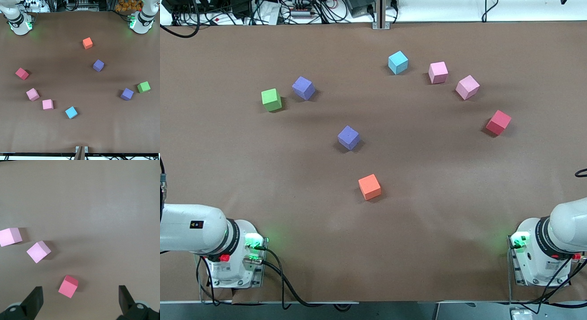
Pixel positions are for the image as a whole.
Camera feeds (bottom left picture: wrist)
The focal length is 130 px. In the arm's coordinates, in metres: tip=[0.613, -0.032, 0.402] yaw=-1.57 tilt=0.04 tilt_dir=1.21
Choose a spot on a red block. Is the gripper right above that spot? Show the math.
Red block: at (68, 286)
Spot straight below the gripper: (90, 244)
Error right in the picture ≈ -0.091 m
Error up in the picture ≈ -0.166 m
Picture right, in the arm's axes = (cos(yaw), sin(yaw)) = (cos(-1.57), sin(-1.57)) = (0.001, -1.000)
Picture up, in the arm's axes = (-sin(yaw), cos(yaw)) = (1.000, 0.001)
Move = error right × picture right + error up × picture up = -0.091 × (0.001, -1.000) + (-0.166) × (1.000, 0.001) = (-0.166, 0.091) m
New position = tip + move = (0.613, -0.032) + (-0.166, 0.091) = (0.447, 0.059) m
Length of the move = √((-0.166)² + 0.091²) = 0.189 m
Lined up (within 0.02 m)? 0.189 ≥ 0.02, so no
